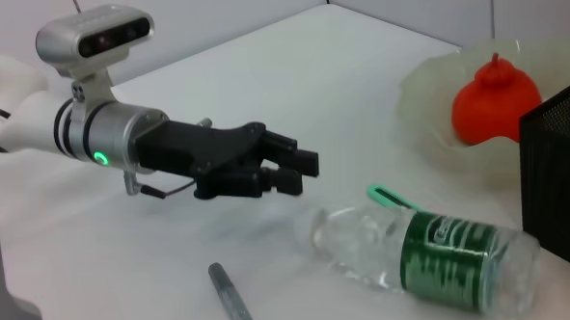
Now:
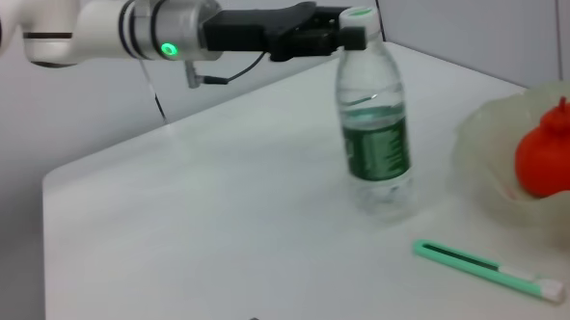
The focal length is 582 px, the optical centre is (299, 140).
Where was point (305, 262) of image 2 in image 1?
[261, 211]
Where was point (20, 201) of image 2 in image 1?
out of view
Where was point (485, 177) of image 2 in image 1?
[426, 128]
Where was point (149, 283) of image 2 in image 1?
[109, 237]
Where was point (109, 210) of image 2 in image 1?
[61, 171]
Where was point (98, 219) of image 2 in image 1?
[51, 179]
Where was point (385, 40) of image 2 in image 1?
[328, 2]
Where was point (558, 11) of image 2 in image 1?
out of view
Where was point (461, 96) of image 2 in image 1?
[403, 56]
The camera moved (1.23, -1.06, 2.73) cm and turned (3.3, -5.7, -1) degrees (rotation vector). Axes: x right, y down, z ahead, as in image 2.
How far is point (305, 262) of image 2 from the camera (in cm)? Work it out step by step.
Same point in image 1: (261, 211)
Lens distortion: small
Without the rotation = (261, 211) rotated by (-3.3, 5.7, 1) degrees = (317, 245)
Parallax in y = 245 - 262 = -17 px
Pixels from centre = 245 - 140 = 105 px
Depth = (focal length × move down - pixels from centre × move ahead) / parallax = (582 × (-1.06) - 105 × 2.73) / (-17) = (-616.92 - 286.65) / (-17) = -903.57 / (-17) = 53.2 cm
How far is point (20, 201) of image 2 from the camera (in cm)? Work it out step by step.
Same point in image 1: out of view, so can't triangulate
Depth ≈ 87.9 cm
